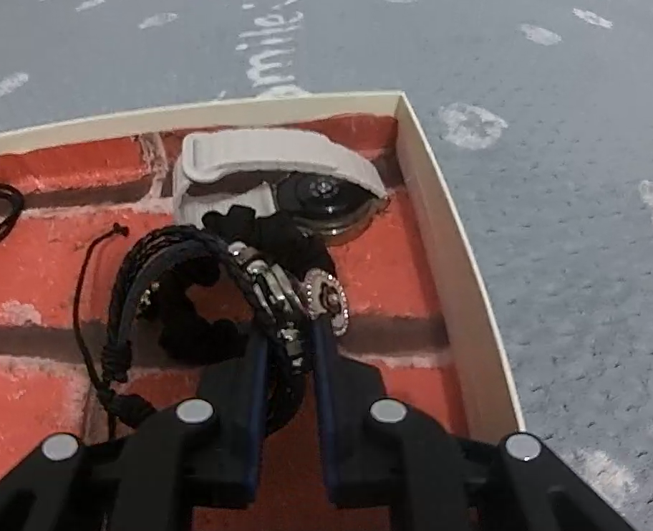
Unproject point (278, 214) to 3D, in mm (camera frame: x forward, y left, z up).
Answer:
(157, 17, 18)

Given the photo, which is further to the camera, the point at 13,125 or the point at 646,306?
the point at 13,125

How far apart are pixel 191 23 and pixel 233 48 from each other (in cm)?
8.2

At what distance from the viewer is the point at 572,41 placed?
300 millimetres

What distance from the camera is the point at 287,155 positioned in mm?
154

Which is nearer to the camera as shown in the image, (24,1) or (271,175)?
(271,175)

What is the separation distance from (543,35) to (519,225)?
0.231 metres

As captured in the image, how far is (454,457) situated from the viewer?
65 millimetres

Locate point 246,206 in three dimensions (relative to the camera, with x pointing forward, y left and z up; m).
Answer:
(0.161, 0.030, 0.022)

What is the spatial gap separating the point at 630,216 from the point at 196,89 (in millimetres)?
256

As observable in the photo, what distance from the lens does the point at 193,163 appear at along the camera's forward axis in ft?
0.478

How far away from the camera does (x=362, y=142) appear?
199 millimetres

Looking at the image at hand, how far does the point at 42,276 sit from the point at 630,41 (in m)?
0.503

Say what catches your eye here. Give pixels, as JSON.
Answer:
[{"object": "white-strapped watch", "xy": [273, 172]}]

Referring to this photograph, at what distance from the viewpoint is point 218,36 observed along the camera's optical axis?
30.0 cm

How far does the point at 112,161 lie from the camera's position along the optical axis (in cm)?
19.6

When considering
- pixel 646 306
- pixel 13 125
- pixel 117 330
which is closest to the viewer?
pixel 117 330

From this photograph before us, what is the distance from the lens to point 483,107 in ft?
0.763
